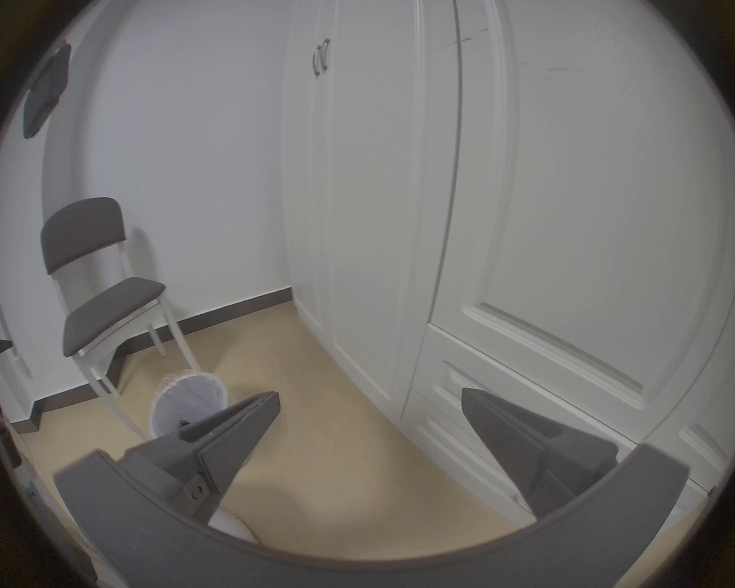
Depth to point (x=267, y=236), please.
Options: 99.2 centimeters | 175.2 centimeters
99.2 centimeters

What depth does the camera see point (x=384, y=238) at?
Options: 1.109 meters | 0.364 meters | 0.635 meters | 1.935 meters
0.364 meters

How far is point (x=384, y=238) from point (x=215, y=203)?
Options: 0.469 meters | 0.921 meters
0.921 meters

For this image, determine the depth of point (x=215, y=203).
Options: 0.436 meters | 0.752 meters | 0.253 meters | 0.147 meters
0.752 meters

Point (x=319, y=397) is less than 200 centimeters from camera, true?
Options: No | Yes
Yes

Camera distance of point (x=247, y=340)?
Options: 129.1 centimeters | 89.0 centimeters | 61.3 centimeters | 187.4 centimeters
89.0 centimeters

